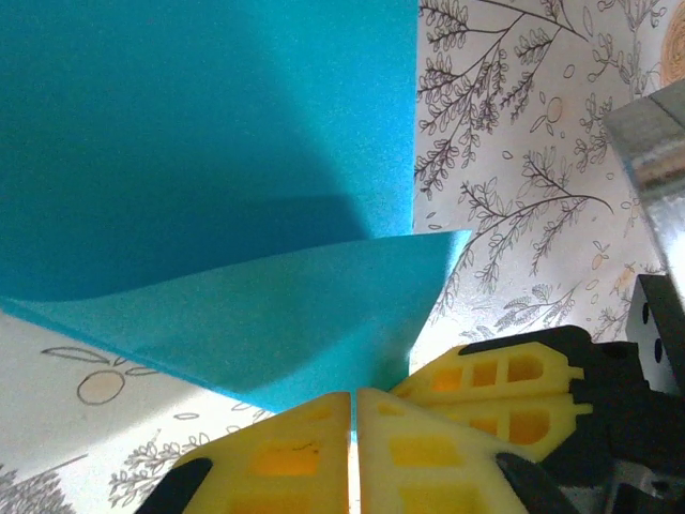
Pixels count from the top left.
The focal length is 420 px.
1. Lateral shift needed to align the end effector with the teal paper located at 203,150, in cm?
3 cm to the left
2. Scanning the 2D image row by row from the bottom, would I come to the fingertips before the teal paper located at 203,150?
yes
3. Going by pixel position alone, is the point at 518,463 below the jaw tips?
yes
